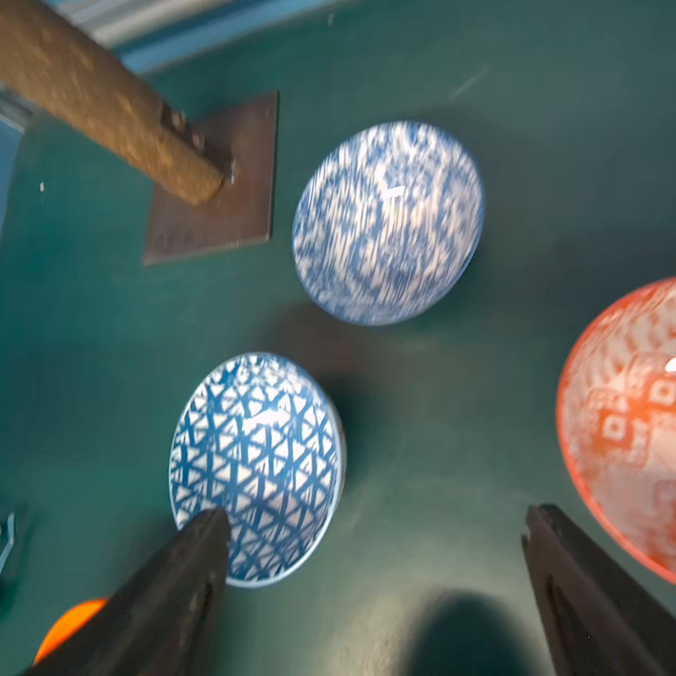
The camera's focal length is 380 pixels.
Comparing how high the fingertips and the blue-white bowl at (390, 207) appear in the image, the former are lower.
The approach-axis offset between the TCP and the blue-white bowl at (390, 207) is 0.22 m.
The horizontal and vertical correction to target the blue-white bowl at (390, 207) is 0.01 m right and 0.04 m up.
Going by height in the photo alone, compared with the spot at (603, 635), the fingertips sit higher.
